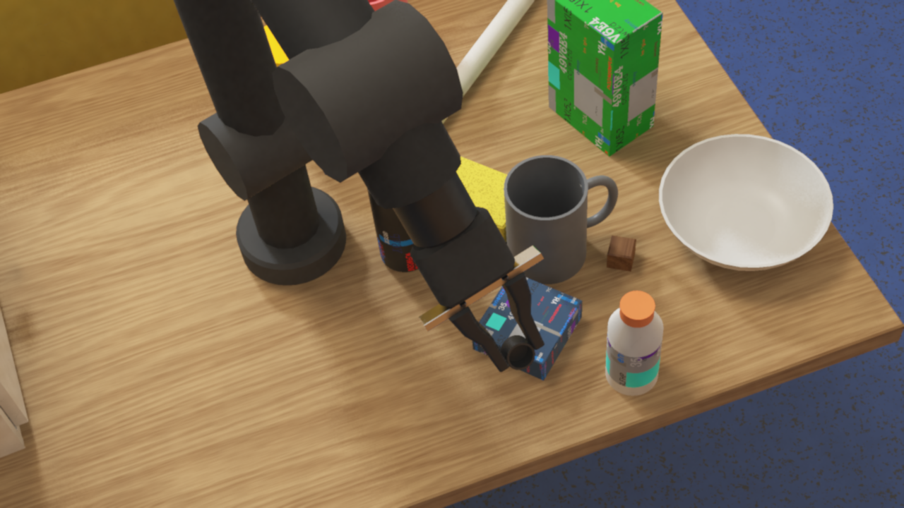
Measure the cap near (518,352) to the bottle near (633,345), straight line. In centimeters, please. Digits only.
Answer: 22.5
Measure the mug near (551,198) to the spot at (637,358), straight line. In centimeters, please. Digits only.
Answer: 21.6
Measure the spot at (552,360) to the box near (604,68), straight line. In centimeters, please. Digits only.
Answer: 29.6
